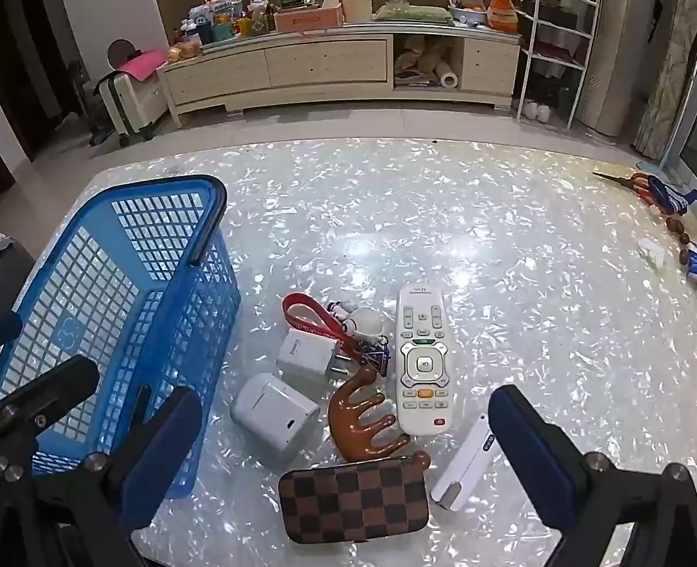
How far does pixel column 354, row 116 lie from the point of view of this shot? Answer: Roughly 148.5 cm from the viewpoint.
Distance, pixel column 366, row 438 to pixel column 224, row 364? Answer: The distance is about 15.1 cm.
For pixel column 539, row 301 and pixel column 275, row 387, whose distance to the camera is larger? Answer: The more distant is pixel column 539, row 301.
